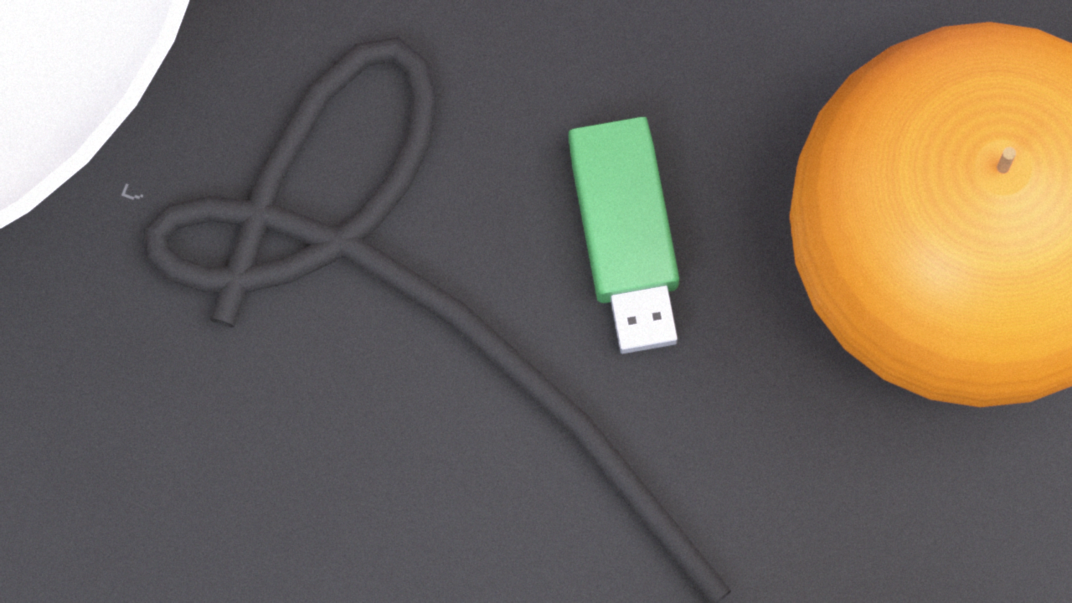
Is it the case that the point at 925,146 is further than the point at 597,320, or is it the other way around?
the point at 597,320

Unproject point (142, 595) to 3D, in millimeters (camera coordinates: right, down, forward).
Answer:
(-82, 61, 750)

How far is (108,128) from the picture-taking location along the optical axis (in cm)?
72.1

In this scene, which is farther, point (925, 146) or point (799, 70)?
point (799, 70)

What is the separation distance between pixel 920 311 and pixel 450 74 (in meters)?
0.130

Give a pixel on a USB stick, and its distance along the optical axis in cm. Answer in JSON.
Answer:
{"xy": [626, 229], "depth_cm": 75.7}

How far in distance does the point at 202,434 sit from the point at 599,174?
0.100m

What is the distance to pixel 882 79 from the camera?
712 millimetres

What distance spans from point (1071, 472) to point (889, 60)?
0.328 feet

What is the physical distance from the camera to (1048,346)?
704 mm

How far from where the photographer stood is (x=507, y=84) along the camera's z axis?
0.775 metres

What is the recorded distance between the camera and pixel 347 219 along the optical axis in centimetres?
76.4

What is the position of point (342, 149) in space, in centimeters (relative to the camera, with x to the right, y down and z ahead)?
(-4.1, -3.2, 77.2)

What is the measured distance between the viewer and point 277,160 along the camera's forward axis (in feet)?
2.511

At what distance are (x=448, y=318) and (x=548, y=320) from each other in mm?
21

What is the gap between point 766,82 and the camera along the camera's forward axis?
774mm

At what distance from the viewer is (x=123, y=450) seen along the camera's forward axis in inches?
29.79
